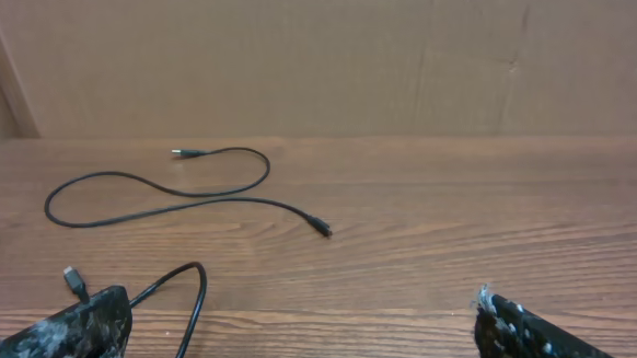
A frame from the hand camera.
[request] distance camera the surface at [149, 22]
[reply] 53.1 centimetres.
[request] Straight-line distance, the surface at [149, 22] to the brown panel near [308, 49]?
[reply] 24.4 centimetres.
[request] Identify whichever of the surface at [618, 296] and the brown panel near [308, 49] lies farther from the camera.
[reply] The brown panel near [308, 49].
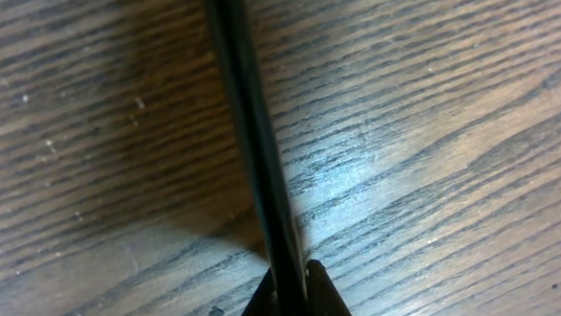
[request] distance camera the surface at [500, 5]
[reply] 7.7 centimetres.
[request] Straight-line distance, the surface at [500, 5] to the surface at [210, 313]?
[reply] 11.6 centimetres.
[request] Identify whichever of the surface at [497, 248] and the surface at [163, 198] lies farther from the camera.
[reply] The surface at [497, 248].
